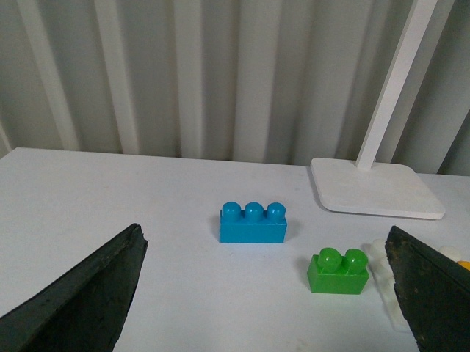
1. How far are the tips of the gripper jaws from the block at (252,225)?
32.2 cm
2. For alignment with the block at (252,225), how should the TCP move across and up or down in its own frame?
1.6 cm right, 19.9 cm down
